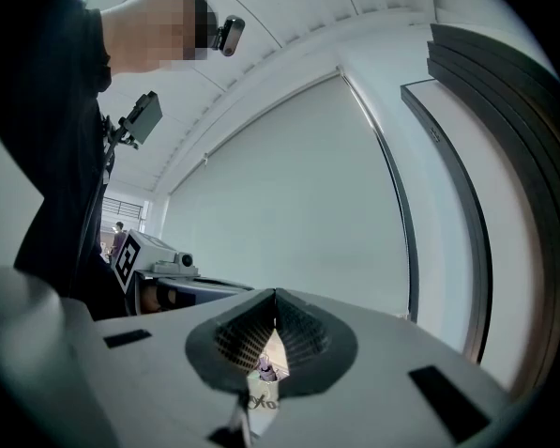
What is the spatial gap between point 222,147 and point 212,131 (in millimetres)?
243

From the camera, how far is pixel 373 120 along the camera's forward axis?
1.963 feet

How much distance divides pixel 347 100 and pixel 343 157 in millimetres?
464

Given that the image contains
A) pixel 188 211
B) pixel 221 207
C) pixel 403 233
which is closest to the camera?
pixel 403 233

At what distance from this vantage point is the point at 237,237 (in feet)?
3.456

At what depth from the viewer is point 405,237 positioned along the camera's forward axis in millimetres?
490

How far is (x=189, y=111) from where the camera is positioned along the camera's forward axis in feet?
4.107

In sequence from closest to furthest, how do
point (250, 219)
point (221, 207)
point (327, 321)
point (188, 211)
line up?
point (327, 321), point (250, 219), point (221, 207), point (188, 211)

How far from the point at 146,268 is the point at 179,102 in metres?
1.998

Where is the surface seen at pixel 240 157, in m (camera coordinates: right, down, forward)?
(-0.362, -0.617, 1.211)

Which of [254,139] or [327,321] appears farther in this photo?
[254,139]

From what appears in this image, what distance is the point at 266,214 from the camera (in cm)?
92.9

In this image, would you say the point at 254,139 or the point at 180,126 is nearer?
the point at 254,139

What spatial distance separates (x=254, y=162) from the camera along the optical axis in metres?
1.088

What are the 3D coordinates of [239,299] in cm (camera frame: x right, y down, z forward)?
(-2.7, 5.2, 8.9)

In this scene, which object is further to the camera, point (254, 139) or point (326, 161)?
point (254, 139)

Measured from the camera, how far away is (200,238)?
4.596 feet

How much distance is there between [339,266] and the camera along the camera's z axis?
2.088 ft

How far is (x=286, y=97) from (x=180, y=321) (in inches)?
56.75

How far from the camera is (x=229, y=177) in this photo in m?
1.259

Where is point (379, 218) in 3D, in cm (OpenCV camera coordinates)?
(44.8, -2.4, 56.7)

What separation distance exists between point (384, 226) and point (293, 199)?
1.649ft

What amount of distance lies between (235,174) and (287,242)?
31.96 inches
